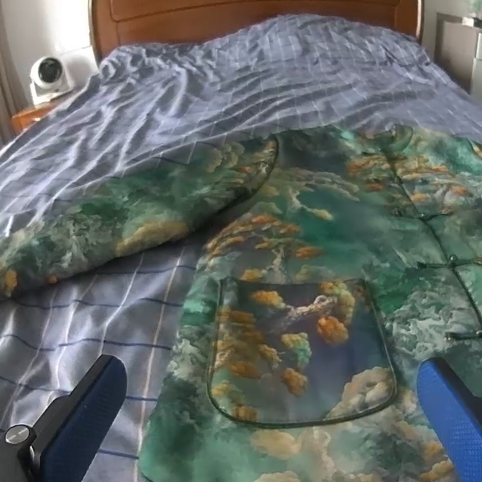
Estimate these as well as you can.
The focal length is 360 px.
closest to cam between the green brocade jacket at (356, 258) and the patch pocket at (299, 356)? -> patch pocket
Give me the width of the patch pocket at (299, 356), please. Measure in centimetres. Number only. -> 13.7
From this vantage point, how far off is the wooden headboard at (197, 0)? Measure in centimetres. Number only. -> 143.0
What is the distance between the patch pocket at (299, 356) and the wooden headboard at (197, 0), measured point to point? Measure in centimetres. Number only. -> 186.0
